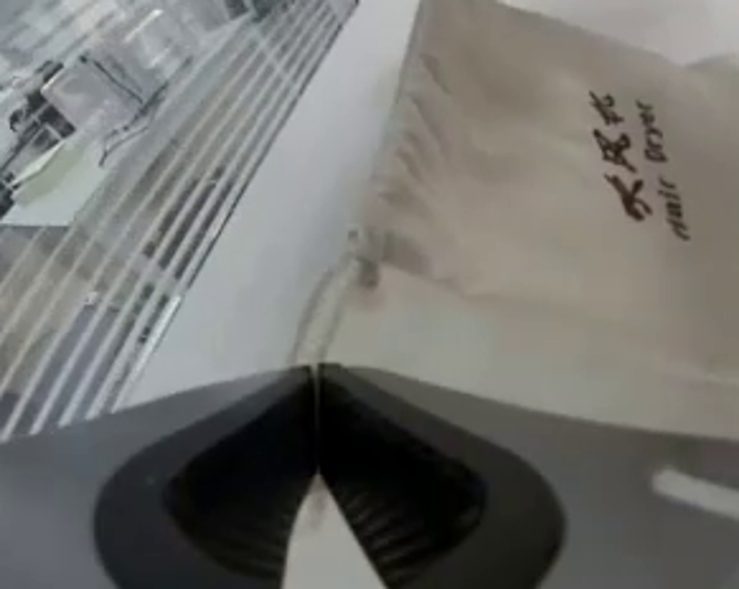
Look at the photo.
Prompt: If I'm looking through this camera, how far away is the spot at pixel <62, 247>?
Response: Around 272 mm.

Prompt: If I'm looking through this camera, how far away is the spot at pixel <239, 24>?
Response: Around 401 mm.

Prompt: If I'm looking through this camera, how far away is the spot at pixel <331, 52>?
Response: Around 540 mm.

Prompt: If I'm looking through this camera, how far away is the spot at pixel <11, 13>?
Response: Around 178 mm.

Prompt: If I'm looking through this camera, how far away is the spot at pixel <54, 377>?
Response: Around 279 mm.

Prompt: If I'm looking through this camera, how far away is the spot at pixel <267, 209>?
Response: Around 392 mm.

